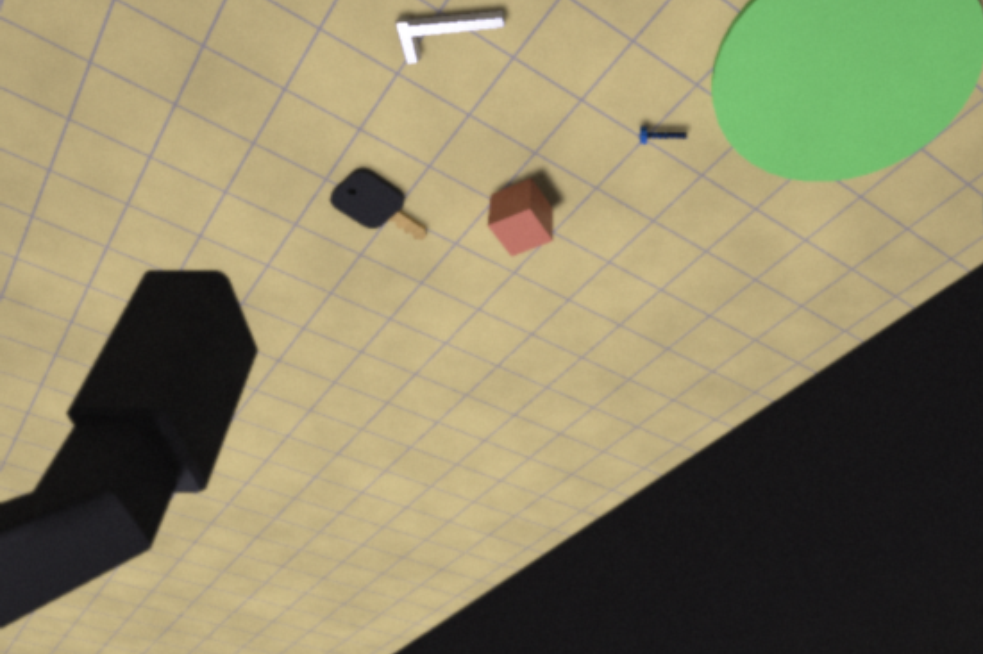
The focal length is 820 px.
The along-axis distance from the fingertips to the coaster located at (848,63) works out to 213 mm.
The Euclidean distance from the gripper fingertips to the hex key located at (438,25) is 231 mm.
Of the key located at (374,202) and the point at (327,413), the one the claw is nearest to is the key located at (374,202).
To line the gripper up with the cube, it needs to move 33 mm left.
